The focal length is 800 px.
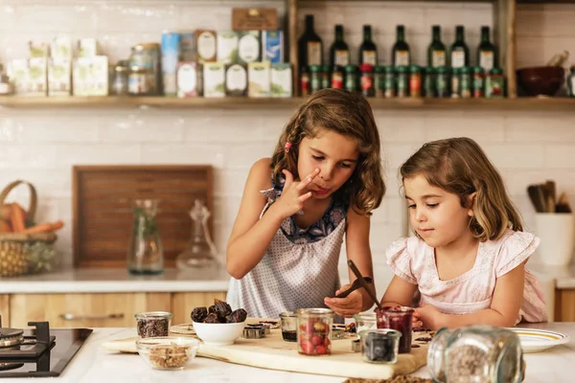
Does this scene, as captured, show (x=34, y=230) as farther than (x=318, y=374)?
Yes

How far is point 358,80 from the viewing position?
3.67 metres

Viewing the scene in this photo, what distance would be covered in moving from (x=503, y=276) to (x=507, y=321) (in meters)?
0.12

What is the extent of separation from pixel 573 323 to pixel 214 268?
178 cm

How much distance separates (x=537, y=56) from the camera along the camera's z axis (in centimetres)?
389

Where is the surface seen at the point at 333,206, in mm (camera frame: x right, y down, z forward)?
(146, 47, 2504)

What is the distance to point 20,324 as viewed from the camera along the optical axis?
126 inches

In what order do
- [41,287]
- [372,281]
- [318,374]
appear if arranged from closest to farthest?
[318,374]
[372,281]
[41,287]

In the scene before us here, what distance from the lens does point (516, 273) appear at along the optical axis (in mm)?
2045

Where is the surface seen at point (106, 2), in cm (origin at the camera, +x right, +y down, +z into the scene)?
(-85, -89, 377)

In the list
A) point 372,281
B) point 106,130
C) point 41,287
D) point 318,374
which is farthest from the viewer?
point 106,130

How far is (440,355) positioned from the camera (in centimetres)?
131

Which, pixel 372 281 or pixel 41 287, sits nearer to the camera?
pixel 372 281

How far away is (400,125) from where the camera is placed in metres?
3.83

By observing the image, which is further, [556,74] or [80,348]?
[556,74]

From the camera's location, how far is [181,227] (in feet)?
12.5

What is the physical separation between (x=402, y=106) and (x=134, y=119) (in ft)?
4.16

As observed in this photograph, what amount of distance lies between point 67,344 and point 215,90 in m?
1.93

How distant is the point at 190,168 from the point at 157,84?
1.37 ft

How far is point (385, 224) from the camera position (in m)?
3.83

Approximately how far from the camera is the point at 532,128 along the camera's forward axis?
12.7 ft

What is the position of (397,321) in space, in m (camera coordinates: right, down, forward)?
(0.22, 0.26, 1.59)

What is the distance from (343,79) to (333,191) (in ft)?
4.75
